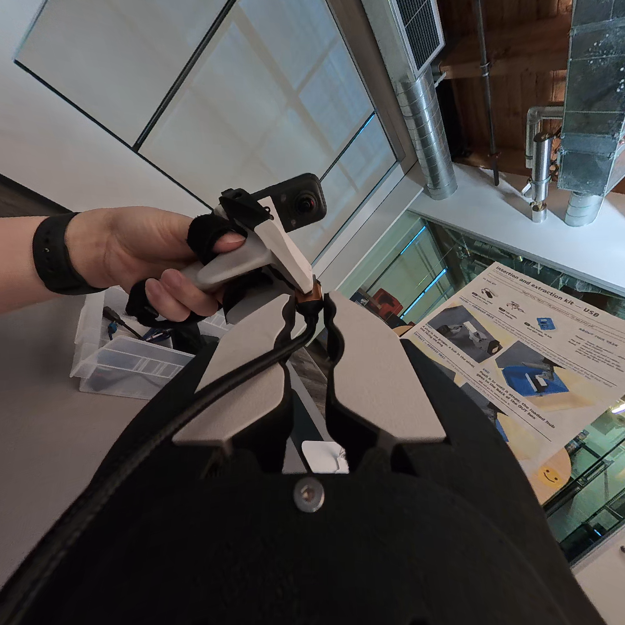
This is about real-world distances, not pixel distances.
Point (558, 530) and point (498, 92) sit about 19.6 ft from each other.
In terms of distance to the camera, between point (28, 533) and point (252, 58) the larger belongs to point (252, 58).
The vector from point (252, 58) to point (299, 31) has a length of 1.6 ft.
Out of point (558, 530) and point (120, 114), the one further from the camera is point (558, 530).
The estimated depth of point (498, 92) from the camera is 8.4 ft.
